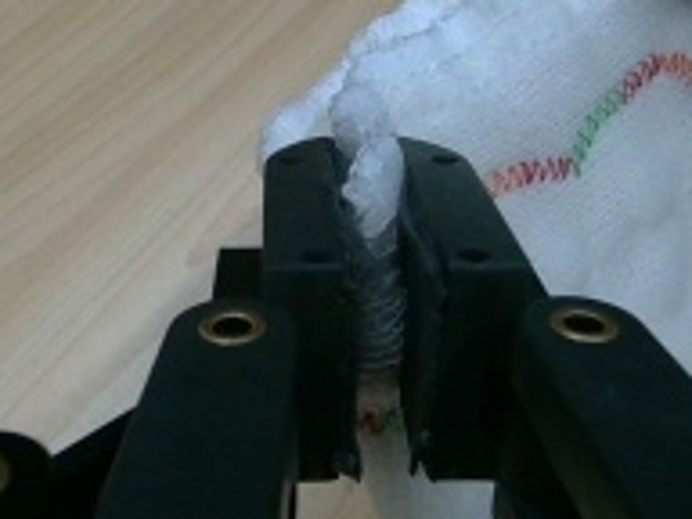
**Question:** What is the direct line distance between the spot at pixel [355, 243] and the cloth at [628, 156]?
**Answer:** 6 centimetres.

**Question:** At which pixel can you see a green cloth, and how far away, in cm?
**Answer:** Not in the image.

